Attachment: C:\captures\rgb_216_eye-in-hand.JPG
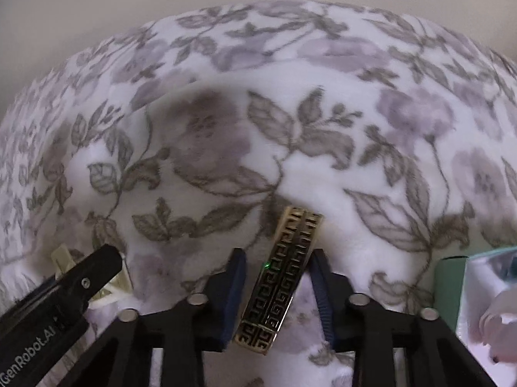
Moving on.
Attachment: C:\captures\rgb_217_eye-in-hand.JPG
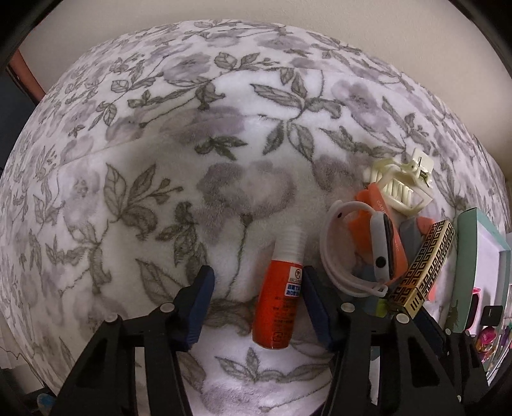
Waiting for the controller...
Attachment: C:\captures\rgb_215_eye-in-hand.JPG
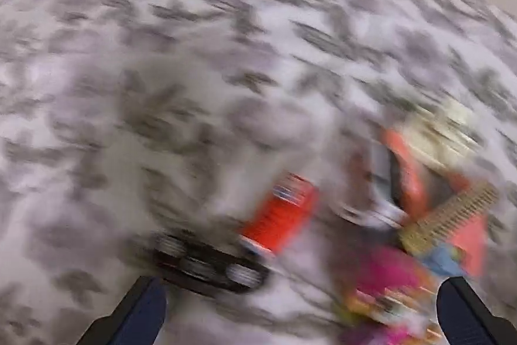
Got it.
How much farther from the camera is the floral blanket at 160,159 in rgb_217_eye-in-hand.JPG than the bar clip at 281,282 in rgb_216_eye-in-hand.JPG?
1.0 inches.
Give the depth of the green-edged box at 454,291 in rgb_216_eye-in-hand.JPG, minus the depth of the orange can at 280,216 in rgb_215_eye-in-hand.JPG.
-4.9 inches.
